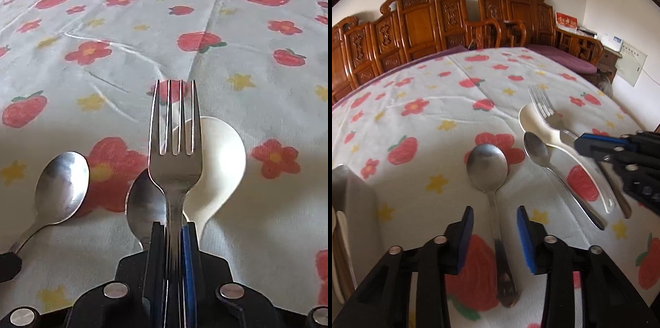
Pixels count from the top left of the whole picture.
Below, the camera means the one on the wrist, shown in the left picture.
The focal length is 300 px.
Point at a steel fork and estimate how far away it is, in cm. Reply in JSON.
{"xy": [175, 174], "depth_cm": 14.3}
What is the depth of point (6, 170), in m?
0.215
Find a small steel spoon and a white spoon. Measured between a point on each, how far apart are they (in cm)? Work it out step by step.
Small steel spoon: at (143, 205), depth ≈ 17.4 cm
White spoon: at (218, 157), depth ≈ 18.2 cm
Offset in the image plane ≈ 5.4 cm
Depth offset = 18.2 − 17.4 = 0.8 cm
Straight-line distance = √(offset in the image plane² + depth offset²) = √(5.4² + 0.8²) = 5.5 cm
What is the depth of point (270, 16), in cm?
35.6
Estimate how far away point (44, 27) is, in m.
0.395
